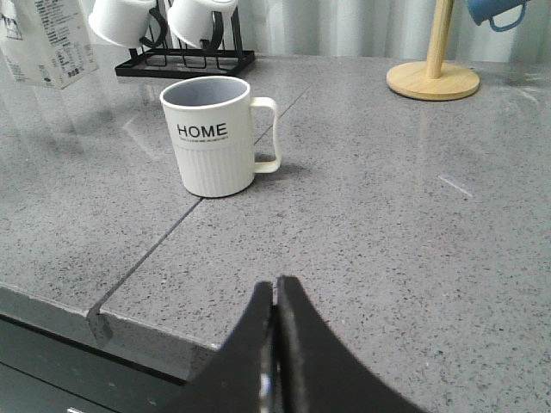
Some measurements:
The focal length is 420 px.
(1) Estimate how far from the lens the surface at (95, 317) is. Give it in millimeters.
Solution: Somewhere near 309 mm.
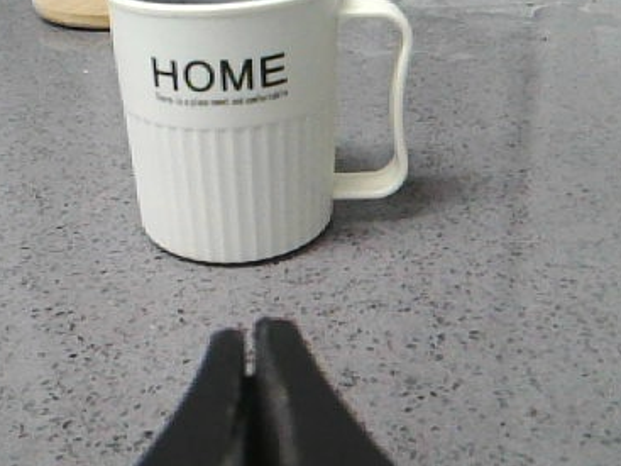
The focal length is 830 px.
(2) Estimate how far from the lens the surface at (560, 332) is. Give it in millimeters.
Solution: Somewhere near 271 mm.
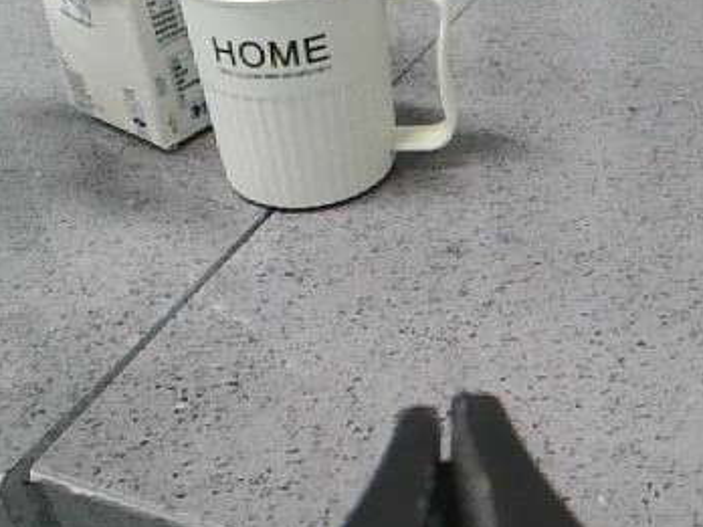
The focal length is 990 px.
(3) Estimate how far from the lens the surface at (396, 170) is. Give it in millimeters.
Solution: Somewhere near 436 mm.
